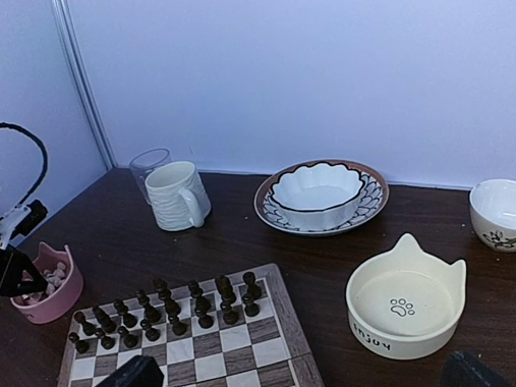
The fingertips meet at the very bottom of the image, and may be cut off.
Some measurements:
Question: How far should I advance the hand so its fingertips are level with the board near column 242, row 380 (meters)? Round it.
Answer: About 0.13 meters.

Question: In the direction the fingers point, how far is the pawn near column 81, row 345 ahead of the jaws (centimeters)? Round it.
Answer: Roughly 16 centimeters ahead of the tips.

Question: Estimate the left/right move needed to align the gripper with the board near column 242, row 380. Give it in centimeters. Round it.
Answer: Something like 5 centimeters to the left.

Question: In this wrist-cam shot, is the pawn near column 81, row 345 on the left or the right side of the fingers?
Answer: For the pawn near column 81, row 345, it's left.

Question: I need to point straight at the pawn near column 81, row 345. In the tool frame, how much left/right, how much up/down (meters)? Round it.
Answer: The gripper should go 0.25 meters to the left and 0.20 meters down.

